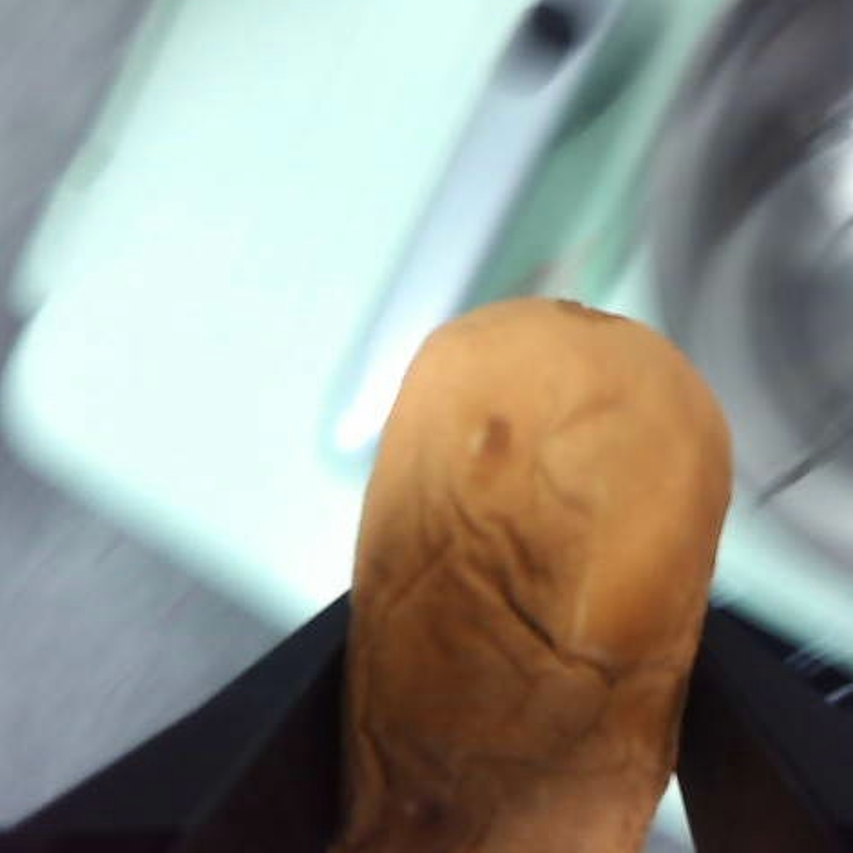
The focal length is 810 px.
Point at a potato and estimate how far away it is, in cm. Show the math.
Location: (546, 507)
Edge pixels: (358, 559), (702, 622)
Size in pixels = √((702 - 358)² + (622 - 559)²) = 350 px
Actual size ≈ 4.2 cm
Distance = focal length × actual size / size in pixels = 810 × 4.2 / 350 = 9.7 cm
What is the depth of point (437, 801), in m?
0.095
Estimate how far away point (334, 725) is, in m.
0.101
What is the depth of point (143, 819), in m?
0.068
